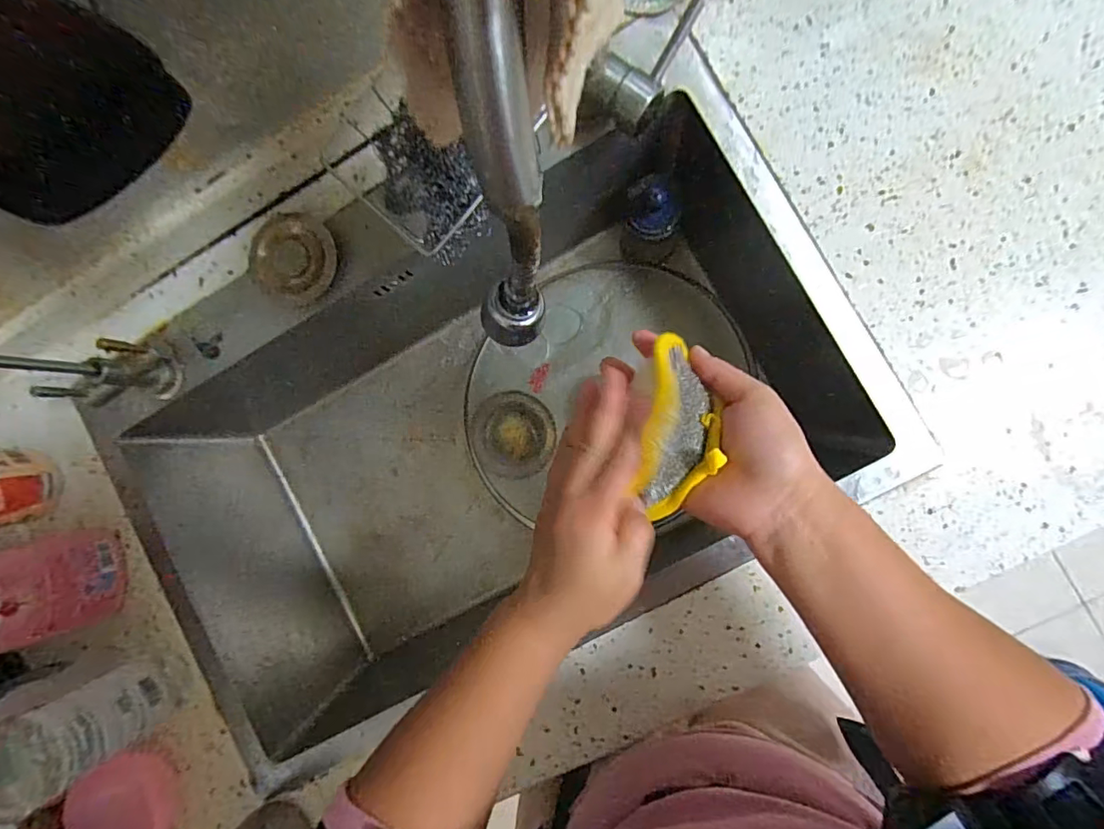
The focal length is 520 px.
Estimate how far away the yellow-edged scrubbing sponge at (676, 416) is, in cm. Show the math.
Opposite edges: (670, 332), (655, 523)
Physical size ~ 11.4 cm
Apparent size = sqrt((670 - 655)**2 + (523 - 332)**2) = 192 px
Distance from the camera = focal length * physical size / apparent size = 520 * 11.4 / 192 = 30.9 cm
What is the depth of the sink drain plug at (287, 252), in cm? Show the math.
Opposite edges: (297, 212), (297, 302)
Physical size ~ 8.4 cm
Apparent size = 302 - 212 = 90 px
Distance from the camera = focal length * physical size / apparent size = 520 * 8.4 / 90 = 48.5 cm
